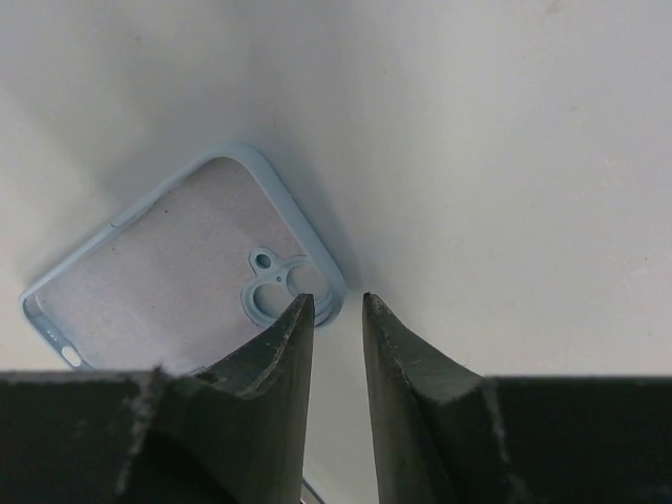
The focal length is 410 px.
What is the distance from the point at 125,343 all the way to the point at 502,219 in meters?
0.190

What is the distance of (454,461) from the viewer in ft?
0.137

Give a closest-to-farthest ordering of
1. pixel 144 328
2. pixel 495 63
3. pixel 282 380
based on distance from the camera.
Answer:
pixel 282 380 < pixel 495 63 < pixel 144 328

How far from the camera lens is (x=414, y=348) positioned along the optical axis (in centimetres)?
9.4

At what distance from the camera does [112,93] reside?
6.41 inches

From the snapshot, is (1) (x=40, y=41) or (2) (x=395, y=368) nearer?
(2) (x=395, y=368)

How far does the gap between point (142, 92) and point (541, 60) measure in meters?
0.141

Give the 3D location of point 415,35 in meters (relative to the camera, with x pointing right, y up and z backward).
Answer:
(0.024, 0.068, -0.133)

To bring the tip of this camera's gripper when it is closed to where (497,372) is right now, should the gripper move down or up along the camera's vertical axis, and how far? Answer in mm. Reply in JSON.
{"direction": "down", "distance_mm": 35}

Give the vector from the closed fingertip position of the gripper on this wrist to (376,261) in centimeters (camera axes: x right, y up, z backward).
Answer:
(1.6, 1.2, -1.8)

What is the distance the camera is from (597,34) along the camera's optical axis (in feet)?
0.403

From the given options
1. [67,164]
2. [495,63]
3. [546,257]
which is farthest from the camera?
[67,164]

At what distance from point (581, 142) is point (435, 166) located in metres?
0.047

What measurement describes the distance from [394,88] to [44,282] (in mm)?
187

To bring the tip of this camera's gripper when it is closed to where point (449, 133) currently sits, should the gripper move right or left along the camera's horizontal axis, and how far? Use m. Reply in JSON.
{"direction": "right", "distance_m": 0.039}

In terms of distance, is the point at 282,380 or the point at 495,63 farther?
the point at 495,63

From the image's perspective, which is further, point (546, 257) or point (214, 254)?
point (214, 254)

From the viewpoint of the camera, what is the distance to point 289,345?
3.80 inches

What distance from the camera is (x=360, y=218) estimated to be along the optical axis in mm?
161

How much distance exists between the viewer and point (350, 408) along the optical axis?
20.1 cm

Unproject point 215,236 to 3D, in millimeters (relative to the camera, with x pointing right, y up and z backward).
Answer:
(-52, 5, -176)

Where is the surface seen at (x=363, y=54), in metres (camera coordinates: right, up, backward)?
(0.008, 0.064, -0.138)

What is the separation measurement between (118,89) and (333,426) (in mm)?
178

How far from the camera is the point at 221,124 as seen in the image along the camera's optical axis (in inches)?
6.24

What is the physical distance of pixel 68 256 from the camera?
19.2 centimetres

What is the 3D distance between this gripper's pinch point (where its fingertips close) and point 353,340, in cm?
4.2

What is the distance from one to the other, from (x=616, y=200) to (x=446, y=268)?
0.200 ft
